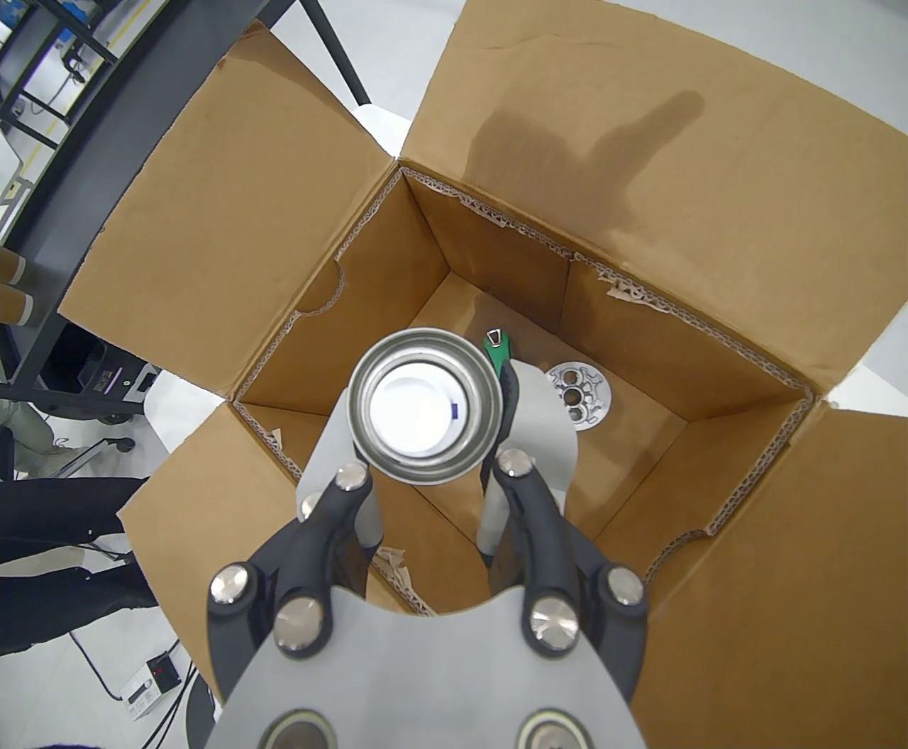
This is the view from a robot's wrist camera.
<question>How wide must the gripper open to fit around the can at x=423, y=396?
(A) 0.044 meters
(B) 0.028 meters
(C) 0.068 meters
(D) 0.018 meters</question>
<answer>A</answer>
